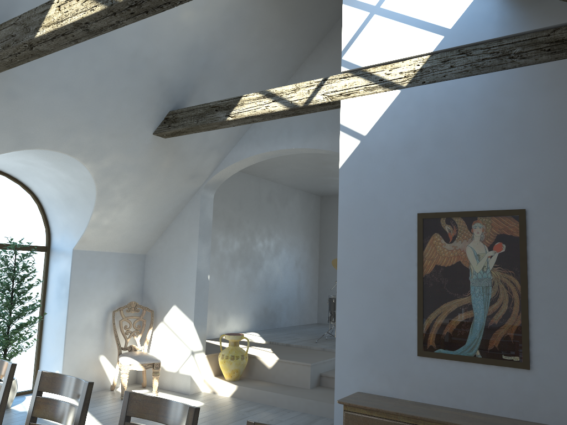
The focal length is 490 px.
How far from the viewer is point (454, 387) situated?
341 cm

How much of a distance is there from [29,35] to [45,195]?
10.9 feet

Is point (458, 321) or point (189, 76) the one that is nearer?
point (458, 321)

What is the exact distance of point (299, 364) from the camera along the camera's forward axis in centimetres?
636

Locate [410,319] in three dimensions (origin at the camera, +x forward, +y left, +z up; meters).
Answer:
(3.64, -0.94, -0.79)

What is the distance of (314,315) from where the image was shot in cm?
1118

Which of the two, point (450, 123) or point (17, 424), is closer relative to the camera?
point (450, 123)

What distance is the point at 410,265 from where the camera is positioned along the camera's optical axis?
369cm

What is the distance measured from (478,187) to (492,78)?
796mm

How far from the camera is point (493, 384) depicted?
3280 millimetres

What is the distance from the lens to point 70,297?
20.1 ft

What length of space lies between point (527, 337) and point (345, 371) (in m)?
1.36

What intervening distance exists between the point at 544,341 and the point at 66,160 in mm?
4718

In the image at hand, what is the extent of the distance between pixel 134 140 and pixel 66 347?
8.99 feet

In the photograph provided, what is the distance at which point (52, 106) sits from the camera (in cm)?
455

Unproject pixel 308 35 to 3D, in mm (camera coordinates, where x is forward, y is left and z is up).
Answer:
(5727, -287, 2063)

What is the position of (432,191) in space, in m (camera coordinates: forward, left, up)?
(3.67, -1.11, 0.16)

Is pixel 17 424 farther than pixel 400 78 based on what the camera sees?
Yes

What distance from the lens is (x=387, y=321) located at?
3732 mm

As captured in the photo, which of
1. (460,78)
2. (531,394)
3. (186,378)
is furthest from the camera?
(186,378)

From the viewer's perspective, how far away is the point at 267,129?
6206mm

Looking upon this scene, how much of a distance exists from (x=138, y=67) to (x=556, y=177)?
3.74 metres

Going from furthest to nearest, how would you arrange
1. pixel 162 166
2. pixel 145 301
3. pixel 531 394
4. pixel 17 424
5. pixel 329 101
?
1. pixel 145 301
2. pixel 162 166
3. pixel 17 424
4. pixel 329 101
5. pixel 531 394
